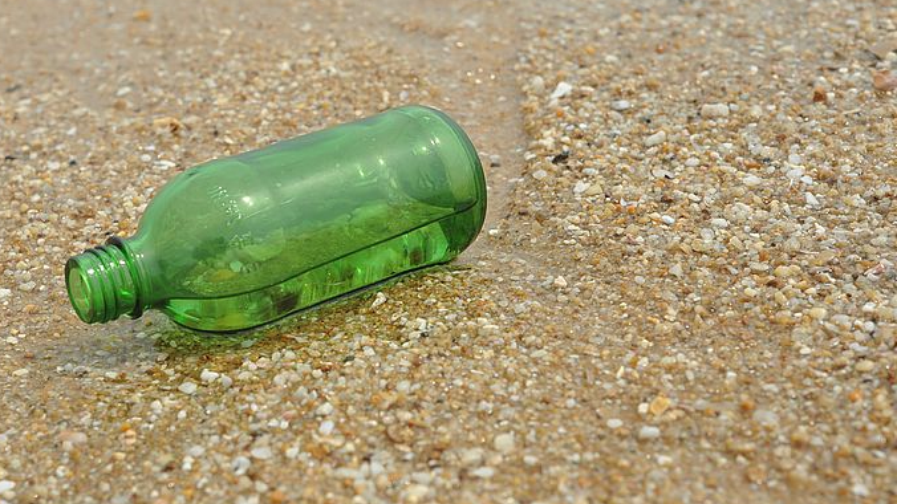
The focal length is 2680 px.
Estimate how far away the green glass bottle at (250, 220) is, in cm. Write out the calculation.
Edges: (67, 297), (481, 159)
Real size: about 13.1 cm
Size in pixels = sqrt((481 - 67)^2 + (297 - 159)^2) = 436 px
Distance = focal length * real size / size in pixels = 2680 * 13.1 / 436 = 80.5 cm
